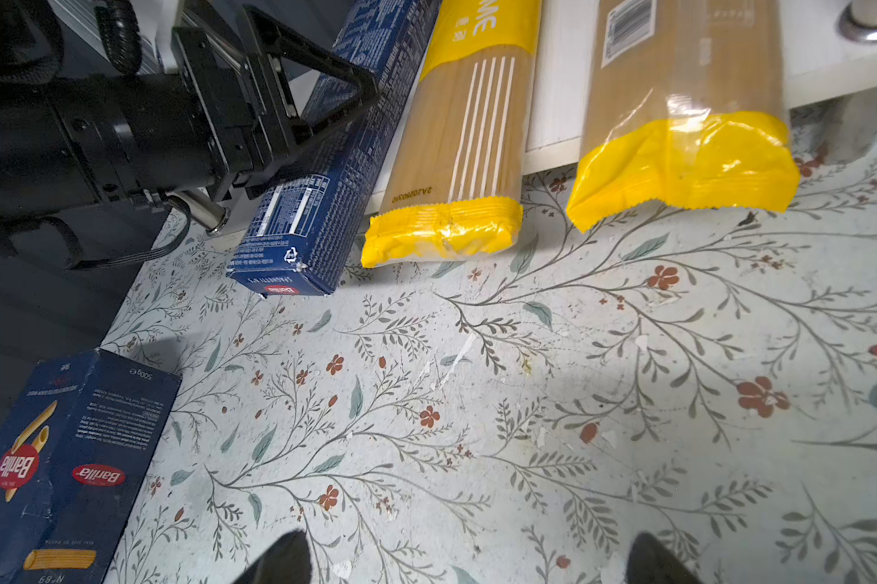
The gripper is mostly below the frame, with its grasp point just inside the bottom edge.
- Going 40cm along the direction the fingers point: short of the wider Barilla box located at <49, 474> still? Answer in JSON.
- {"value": false}
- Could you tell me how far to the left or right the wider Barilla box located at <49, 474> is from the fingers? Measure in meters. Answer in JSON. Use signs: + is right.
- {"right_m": -0.332}
